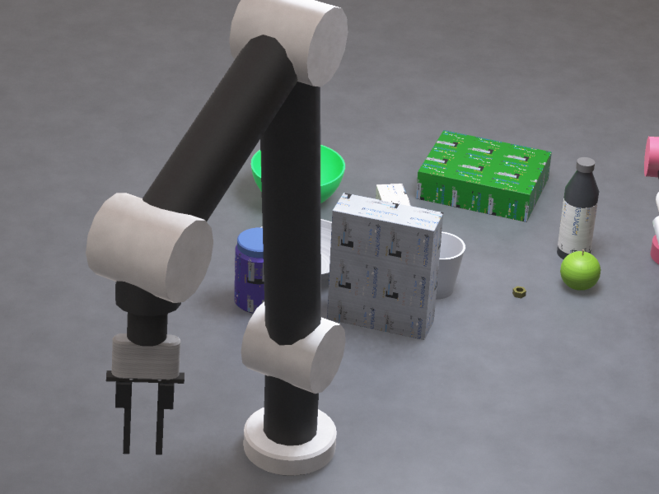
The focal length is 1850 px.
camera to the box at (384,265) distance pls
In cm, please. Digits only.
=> 287
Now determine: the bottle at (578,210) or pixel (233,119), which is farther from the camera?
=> bottle at (578,210)
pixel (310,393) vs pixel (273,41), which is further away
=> pixel (310,393)
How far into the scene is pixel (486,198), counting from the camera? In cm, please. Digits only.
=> 324
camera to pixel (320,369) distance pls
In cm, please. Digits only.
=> 255
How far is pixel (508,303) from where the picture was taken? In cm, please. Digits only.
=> 302
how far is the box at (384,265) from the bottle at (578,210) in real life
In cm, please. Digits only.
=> 40
